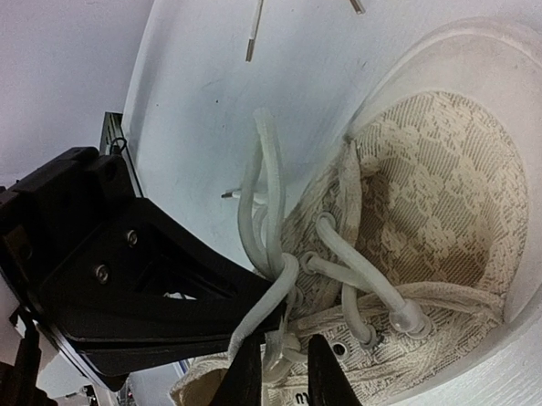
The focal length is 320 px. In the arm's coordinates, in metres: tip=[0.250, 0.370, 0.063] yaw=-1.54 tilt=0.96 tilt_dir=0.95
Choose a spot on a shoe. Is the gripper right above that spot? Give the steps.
Shoe: at (432, 237)
Where the gripper would land: (292, 345)
Offset right in the image ≈ 0.032 m
Offset up in the image ≈ 0.035 m
Image right, in the arm's axes = (cos(yaw), sin(yaw)) = (cos(-1.54), sin(-1.54)) = (0.031, -1.000)
Image up, in the arm's axes = (-sin(yaw), cos(yaw)) = (1.000, 0.031)
Move = offset right × image right + offset up × image up = 0.032 × (0.031, -1.000) + 0.035 × (1.000, 0.031) = (0.036, -0.031) m
Goal = tip + move = (0.250, 0.370) + (0.036, -0.031) = (0.286, 0.339) m
Distance to move = √(0.036² + (-0.031)²) = 0.048 m
Lined up (within 0.02 m)? 0.048 ≥ 0.02, so no
